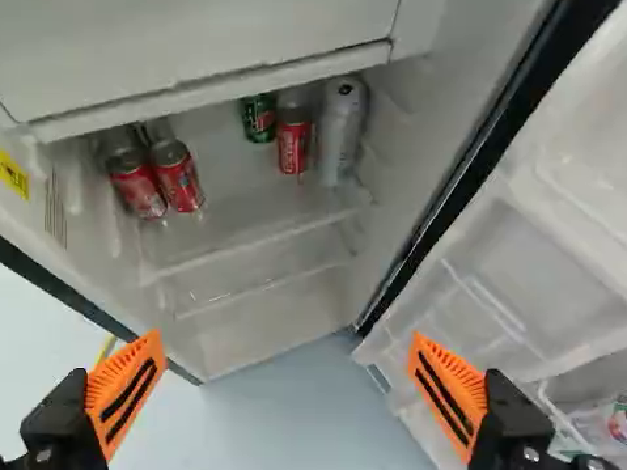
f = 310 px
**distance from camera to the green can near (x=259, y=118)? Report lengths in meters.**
Depth: 0.559 meters.

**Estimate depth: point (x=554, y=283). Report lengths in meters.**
The depth is 0.273 meters.

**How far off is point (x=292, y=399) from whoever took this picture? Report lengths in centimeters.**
Estimated at 68.9 centimeters.

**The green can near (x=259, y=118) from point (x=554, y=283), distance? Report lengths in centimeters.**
Roughly 47.4 centimeters.

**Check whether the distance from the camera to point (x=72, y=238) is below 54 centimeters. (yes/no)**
Yes.

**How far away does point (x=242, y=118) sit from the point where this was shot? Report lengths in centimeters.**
Looks like 55.6 centimeters.

